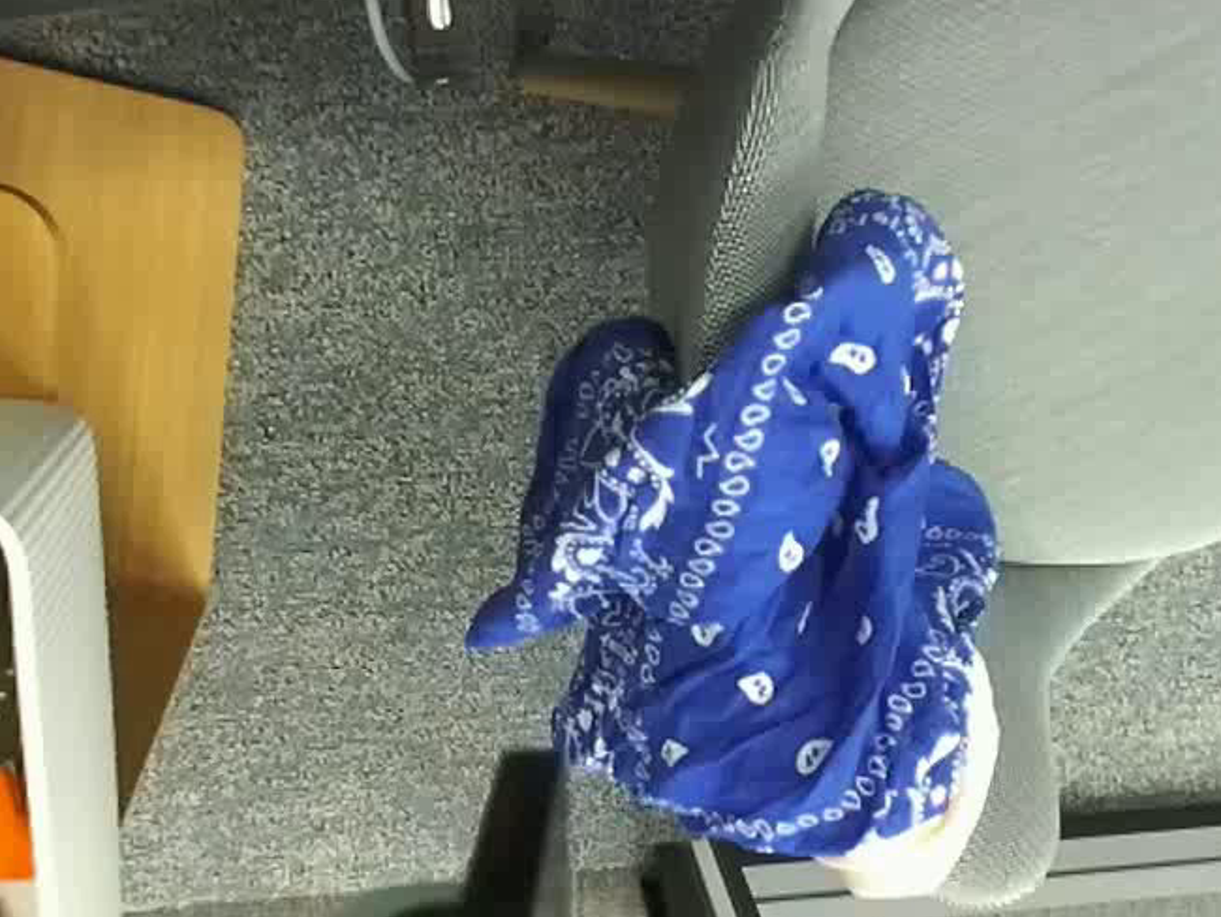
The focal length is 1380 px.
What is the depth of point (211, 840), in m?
1.437
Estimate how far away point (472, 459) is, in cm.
134.0
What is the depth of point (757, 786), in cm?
53.5
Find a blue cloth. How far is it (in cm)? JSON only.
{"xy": [761, 542], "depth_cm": 50.8}
